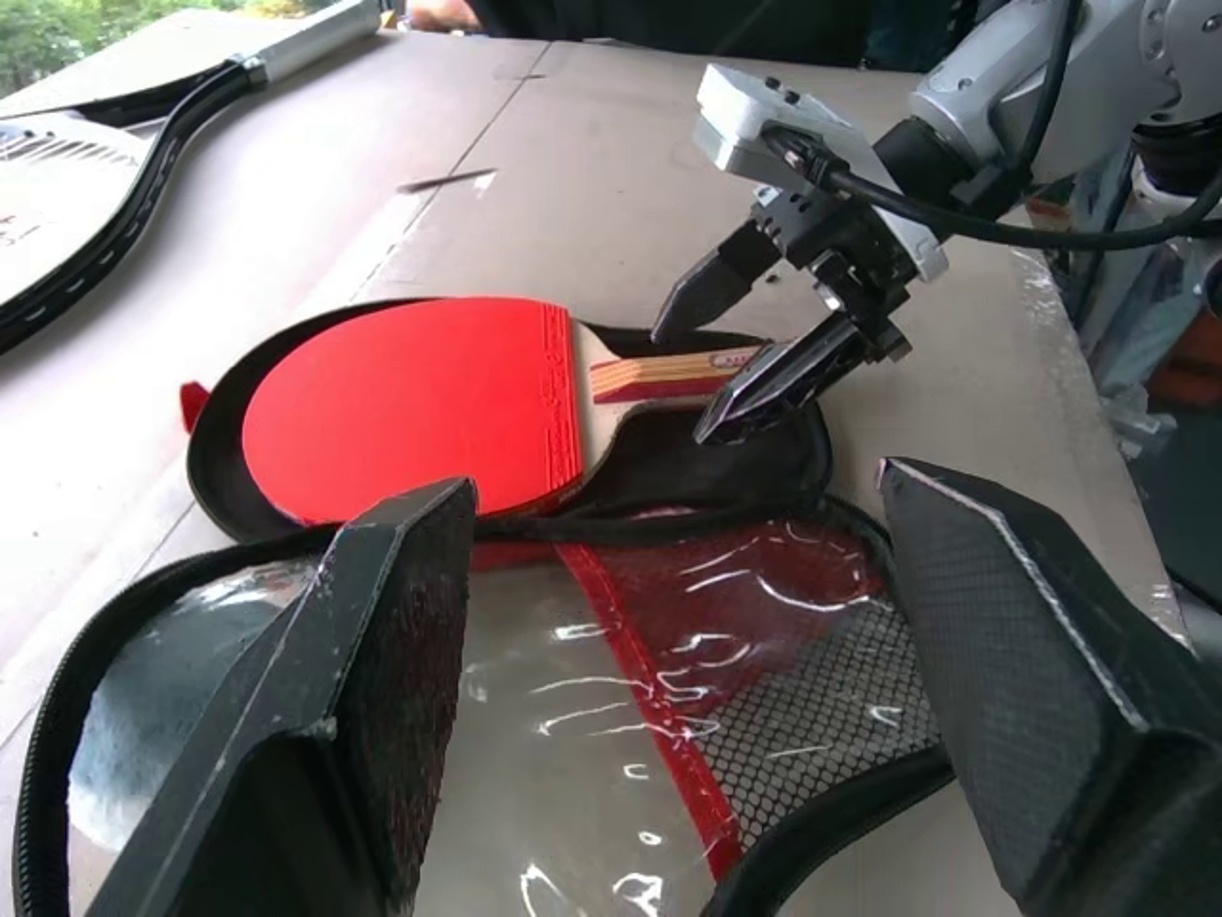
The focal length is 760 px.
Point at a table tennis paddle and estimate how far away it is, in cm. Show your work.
Position in the image: (493, 390)
Endpoints: (245, 416), (707, 396)
Size in the image = √((707 − 245)² + (416 − 396)²) = 462 px
True size ≈ 19.3 cm
Distance from the camera = focal length × true size / size in the image = 760 × 19.3 / 462 = 31.7 cm
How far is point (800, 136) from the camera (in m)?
0.228
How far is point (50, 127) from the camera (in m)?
0.505
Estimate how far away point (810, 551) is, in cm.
27.5
